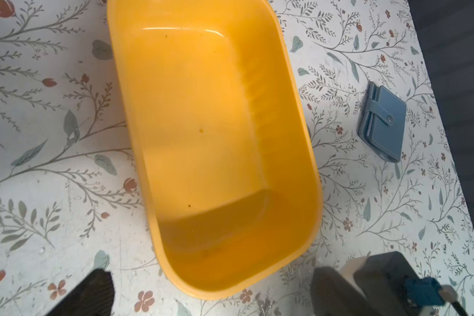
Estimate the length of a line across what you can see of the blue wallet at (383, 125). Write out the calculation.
Real size ≈ 10.6 cm
Edge pixels: (377, 153), (391, 92)
Size in the image = sqrt((391 - 377)^2 + (153 - 92)^2) = 63 px
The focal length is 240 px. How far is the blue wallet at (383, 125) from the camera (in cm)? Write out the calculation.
Distance = focal length * real size / size in the image = 240 * 10.6 / 63 = 40.4 cm
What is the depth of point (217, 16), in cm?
26.1
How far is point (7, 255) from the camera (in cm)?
17.2
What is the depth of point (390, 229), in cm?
37.4
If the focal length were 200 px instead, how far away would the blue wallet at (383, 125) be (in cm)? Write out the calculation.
Distance = focal length * real size / size in the image = 200 * 10.6 / 63 = 33.7 cm
